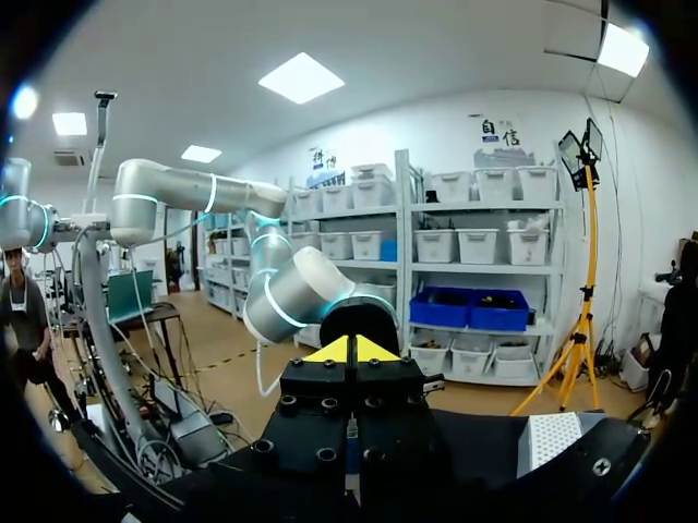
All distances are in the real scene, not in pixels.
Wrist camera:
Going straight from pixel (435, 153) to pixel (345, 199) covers 0.98 meters.
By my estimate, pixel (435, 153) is 1.93 meters from the camera.
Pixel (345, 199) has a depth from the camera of 1.94 meters.
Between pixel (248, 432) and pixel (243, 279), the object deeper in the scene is pixel (243, 279).
